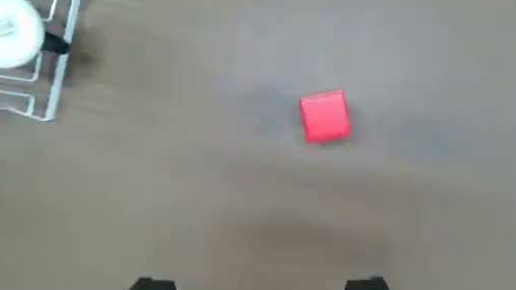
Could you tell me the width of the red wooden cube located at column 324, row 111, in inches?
2.0 inches
